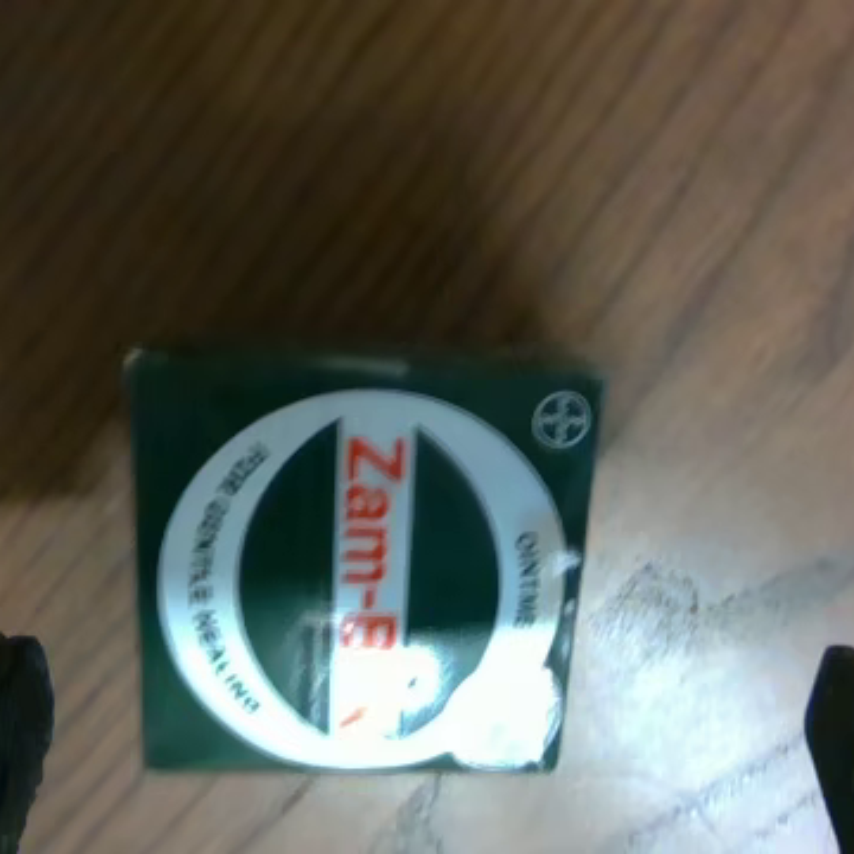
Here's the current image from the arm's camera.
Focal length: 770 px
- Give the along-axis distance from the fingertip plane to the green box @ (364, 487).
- 1.8 cm
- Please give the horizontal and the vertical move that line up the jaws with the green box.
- Left 0.8 cm, up 2.0 cm
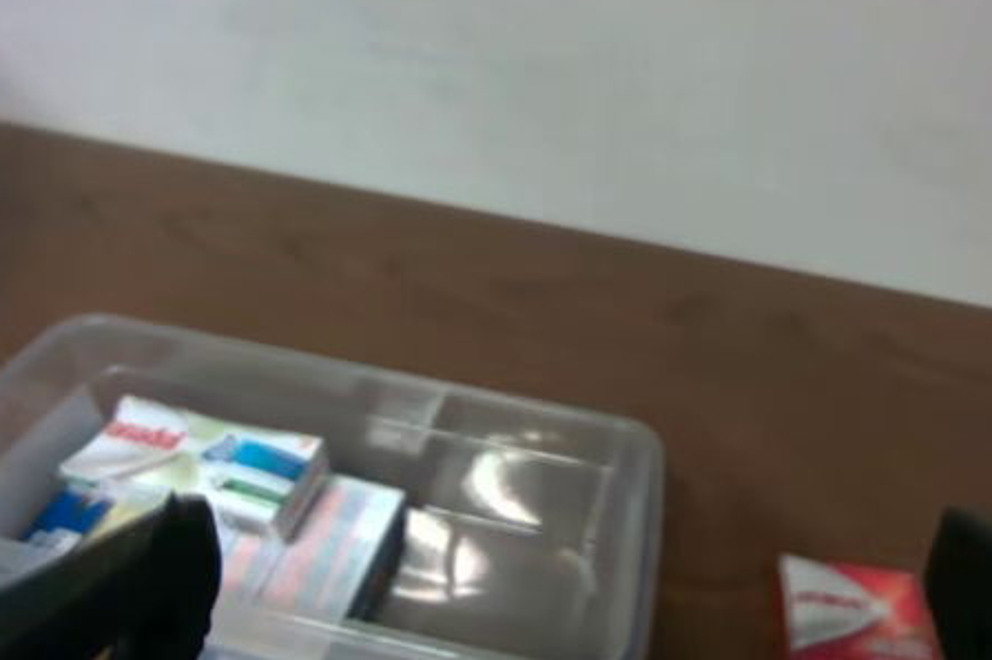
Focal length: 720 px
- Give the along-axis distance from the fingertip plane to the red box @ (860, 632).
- 17.9 cm
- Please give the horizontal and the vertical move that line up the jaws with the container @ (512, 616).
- Left 3.2 cm, down 23.3 cm
